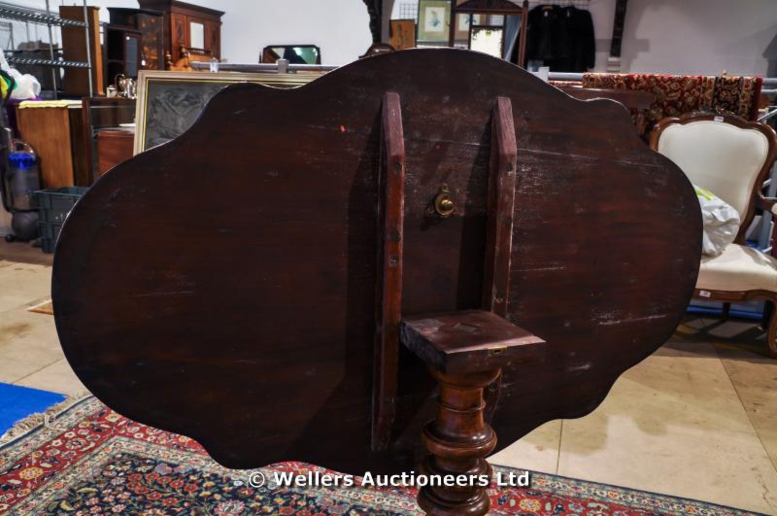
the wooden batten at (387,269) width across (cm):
4.5
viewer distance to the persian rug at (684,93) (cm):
406.9
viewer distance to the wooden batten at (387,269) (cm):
182.6
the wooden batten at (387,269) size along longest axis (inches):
28.8
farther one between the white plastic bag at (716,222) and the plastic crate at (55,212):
plastic crate
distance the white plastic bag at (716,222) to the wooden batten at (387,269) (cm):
230.4
